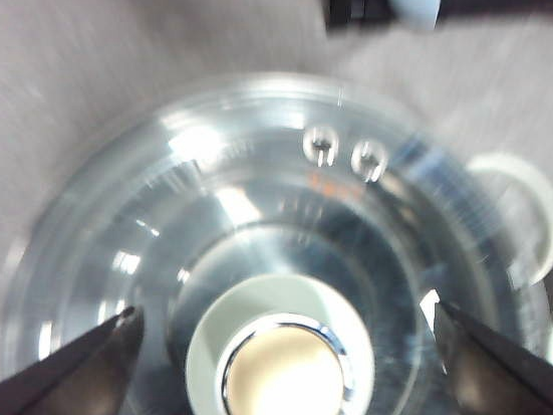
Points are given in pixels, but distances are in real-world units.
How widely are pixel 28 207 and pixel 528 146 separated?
391mm

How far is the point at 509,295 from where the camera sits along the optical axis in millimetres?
217

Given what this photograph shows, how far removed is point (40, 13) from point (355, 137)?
294 mm

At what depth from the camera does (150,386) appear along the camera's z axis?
28.9 cm

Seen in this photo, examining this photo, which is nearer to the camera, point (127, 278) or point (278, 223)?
point (127, 278)

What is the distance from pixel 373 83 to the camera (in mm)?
366

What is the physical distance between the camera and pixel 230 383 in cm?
14.9

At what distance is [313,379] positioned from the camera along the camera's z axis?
0.491ft

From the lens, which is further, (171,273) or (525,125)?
(525,125)

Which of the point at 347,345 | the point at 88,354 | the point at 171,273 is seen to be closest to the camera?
the point at 88,354

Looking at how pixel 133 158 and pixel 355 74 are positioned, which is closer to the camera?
pixel 133 158

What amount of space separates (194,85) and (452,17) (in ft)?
0.701

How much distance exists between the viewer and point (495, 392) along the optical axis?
0.307 feet

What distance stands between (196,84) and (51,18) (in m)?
0.123

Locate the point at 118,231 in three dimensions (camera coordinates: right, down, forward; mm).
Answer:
(-78, 12, 229)

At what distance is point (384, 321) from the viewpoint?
12.07 inches

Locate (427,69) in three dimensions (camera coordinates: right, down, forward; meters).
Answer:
(0.123, -0.112, 0.369)

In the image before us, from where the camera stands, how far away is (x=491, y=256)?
220mm

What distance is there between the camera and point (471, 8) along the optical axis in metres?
0.351

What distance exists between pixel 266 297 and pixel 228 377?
0.106 feet

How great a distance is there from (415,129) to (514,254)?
7.7 centimetres

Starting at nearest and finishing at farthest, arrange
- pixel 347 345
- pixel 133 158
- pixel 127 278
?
pixel 347 345 < pixel 133 158 < pixel 127 278

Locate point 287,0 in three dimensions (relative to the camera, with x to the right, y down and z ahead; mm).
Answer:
(9, -167, 369)
